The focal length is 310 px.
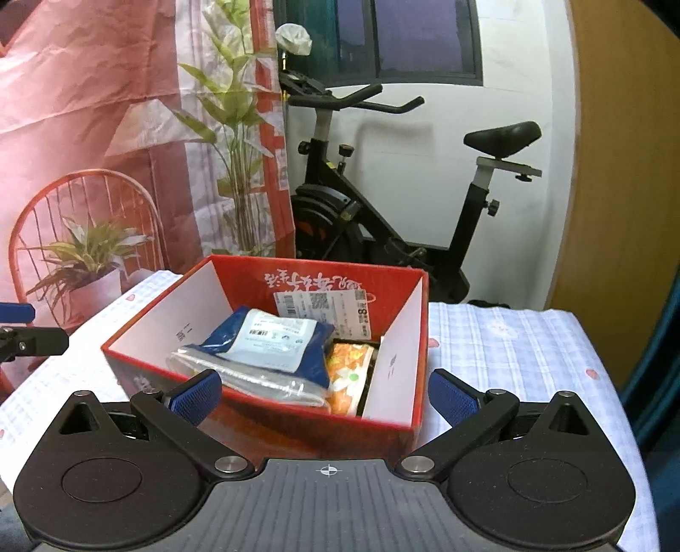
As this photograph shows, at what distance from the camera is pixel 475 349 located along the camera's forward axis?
1.400 feet

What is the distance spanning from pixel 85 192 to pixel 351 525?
2.507 feet

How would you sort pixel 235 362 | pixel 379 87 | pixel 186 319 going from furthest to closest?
pixel 379 87 > pixel 186 319 > pixel 235 362

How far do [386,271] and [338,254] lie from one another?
85.5 cm

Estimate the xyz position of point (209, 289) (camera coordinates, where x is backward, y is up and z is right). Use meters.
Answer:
(-0.440, 0.011, -0.167)

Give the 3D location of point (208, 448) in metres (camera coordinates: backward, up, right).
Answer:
(-0.060, -0.033, -0.025)

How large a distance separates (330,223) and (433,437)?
0.957 metres

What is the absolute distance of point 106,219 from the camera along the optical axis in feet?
1.928

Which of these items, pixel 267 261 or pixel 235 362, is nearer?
pixel 235 362

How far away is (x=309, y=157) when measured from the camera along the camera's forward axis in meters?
1.108

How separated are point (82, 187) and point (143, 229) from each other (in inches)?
7.91

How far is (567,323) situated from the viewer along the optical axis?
1.491ft

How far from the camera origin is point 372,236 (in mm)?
1179

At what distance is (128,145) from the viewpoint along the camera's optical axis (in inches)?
22.57

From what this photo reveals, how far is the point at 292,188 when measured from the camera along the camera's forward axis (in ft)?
3.968

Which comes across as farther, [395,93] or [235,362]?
[395,93]

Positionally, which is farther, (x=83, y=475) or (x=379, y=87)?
(x=379, y=87)

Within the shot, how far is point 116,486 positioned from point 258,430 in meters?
0.203

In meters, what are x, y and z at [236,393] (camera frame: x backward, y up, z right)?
(-0.217, -0.070, -0.064)

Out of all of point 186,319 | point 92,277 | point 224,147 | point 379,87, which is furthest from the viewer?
point 224,147

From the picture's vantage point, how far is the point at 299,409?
203mm

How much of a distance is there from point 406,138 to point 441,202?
0.299m

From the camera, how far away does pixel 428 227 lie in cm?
126.2
